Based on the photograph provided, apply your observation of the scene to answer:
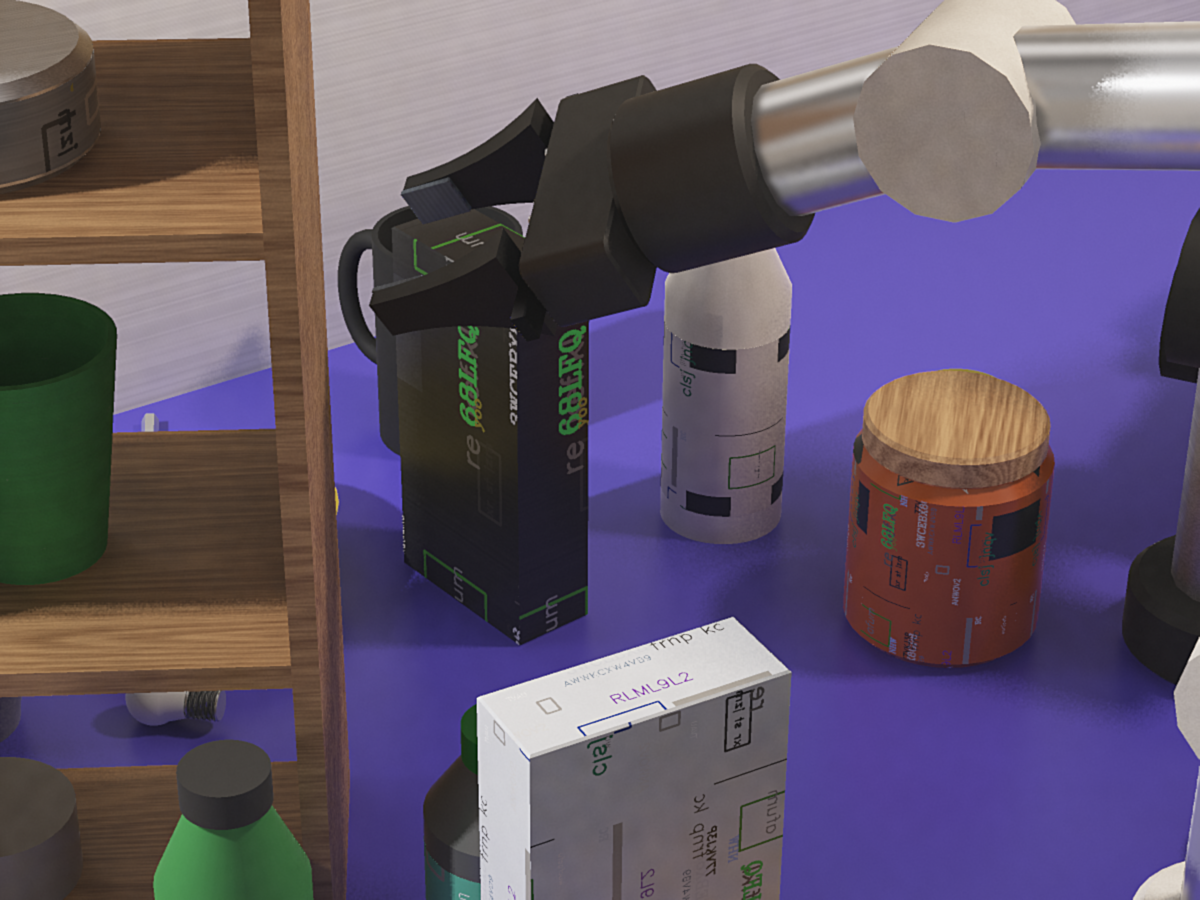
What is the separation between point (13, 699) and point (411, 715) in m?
0.164

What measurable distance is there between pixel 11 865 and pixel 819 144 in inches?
15.57

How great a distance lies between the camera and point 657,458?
1289 millimetres

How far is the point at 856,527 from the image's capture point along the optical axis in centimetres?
113.1

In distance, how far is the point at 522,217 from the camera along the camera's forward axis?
1.421 m

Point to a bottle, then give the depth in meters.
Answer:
(725, 398), 1.183 meters

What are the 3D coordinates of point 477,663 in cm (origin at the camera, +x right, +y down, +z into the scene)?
(-5.3, 9.2, 113.9)

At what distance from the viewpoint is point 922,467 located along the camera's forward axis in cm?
108.9

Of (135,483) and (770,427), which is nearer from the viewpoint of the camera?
(135,483)

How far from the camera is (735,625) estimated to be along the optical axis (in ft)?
2.783

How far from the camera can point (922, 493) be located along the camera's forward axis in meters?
1.094

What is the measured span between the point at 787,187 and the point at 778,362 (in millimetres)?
312

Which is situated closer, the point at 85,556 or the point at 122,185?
the point at 122,185

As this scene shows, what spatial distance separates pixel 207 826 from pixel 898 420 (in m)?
0.397

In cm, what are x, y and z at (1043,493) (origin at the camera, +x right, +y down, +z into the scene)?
(18.6, 1.8, 110.9)

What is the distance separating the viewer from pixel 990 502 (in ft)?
3.580

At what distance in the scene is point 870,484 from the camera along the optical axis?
111.0 centimetres

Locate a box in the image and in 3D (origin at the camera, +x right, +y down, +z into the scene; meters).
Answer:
[493,451], at (-0.045, 0.001, 1.114)
